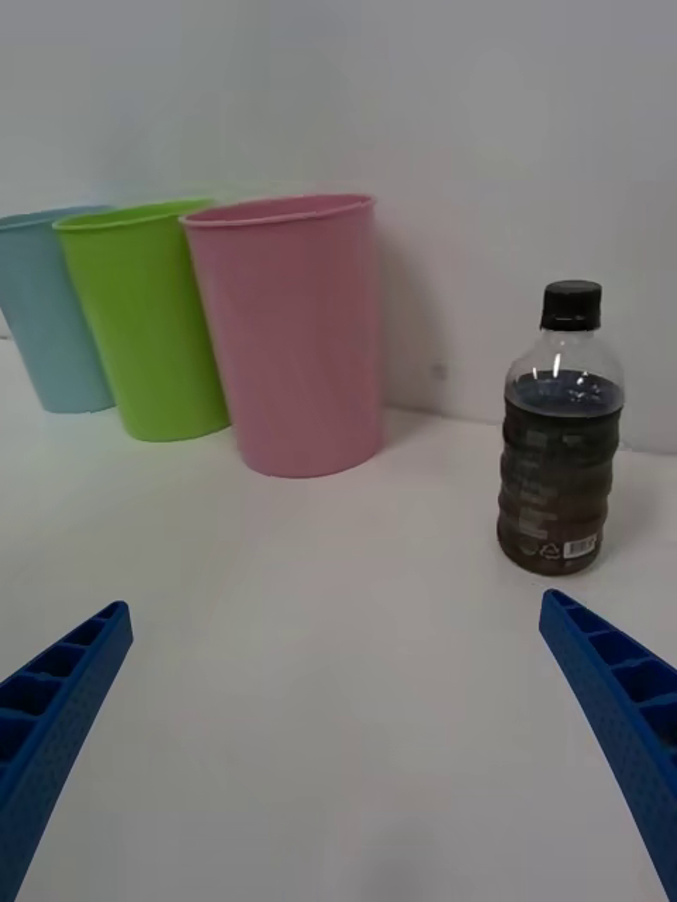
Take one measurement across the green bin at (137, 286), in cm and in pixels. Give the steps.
Real size: about 25.7 cm
Endpoints: (131, 207), (166, 440)
Size in pixels = sqrt((166 - 131)^2 + (440 - 207)^2) = 236 px
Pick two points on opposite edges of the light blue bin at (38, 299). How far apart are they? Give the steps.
Real size: about 25.3 cm
Endpoints: (50, 210), (59, 412)
Size in pixels = sqrt((59 - 50)^2 + (412 - 210)^2) = 202 px
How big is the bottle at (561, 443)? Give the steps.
Real size: about 18.4 cm
Endpoints: (554, 574), (570, 280)
Size in pixels = sqrt((570 - 554)^2 + (574 - 280)^2) = 294 px
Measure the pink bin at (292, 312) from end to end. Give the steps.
Real size: about 26.2 cm
Endpoints: (277, 199), (297, 476)
Size in pixels = sqrt((297 - 277)^2 + (476 - 199)^2) = 278 px
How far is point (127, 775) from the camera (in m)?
0.27
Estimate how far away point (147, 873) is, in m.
0.23
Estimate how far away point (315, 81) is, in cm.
49.8
